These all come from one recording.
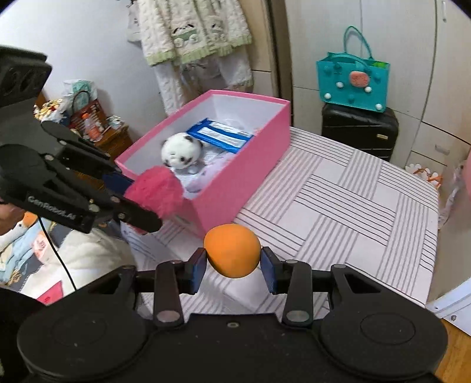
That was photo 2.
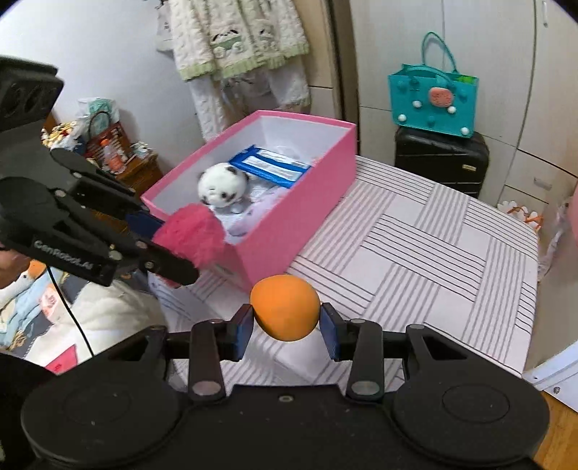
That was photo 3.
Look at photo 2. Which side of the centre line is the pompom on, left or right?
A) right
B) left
B
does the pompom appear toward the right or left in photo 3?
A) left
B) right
A
